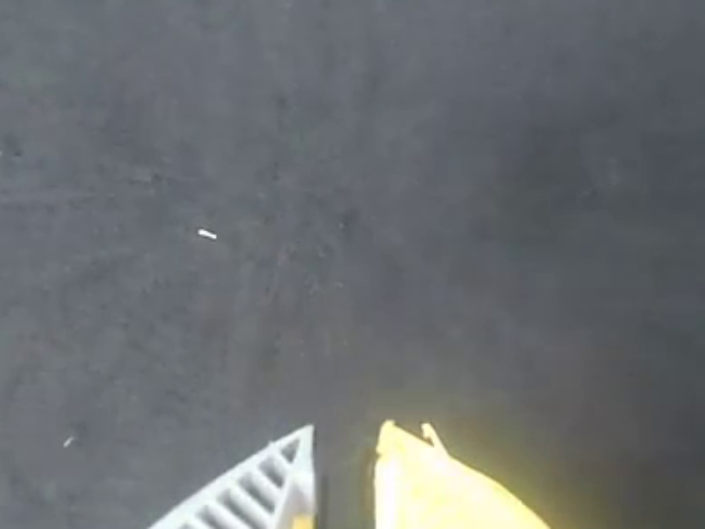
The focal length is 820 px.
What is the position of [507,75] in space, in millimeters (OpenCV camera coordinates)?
(36, -44, 192)

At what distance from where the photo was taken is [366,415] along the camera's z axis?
0.207 m

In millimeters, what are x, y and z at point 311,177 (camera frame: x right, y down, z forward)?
(-9, -20, 196)

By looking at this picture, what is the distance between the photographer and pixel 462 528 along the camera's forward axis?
10.3cm

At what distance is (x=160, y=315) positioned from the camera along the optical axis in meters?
0.202

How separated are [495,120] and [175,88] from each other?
0.240 ft

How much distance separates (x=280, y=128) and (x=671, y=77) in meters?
0.092

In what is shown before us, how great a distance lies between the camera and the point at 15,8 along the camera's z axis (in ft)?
0.618

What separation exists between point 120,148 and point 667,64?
0.417 ft

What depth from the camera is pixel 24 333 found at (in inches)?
7.99

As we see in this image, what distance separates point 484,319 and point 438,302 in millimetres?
12

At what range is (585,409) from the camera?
0.667 ft

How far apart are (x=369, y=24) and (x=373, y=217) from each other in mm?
43

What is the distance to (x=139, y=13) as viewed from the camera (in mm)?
189

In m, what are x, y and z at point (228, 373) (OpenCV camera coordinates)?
(-0.031, 0.027, 0.205)

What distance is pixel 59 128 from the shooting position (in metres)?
0.193

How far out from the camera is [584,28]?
19.0 cm

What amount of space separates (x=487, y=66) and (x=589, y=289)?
59 millimetres
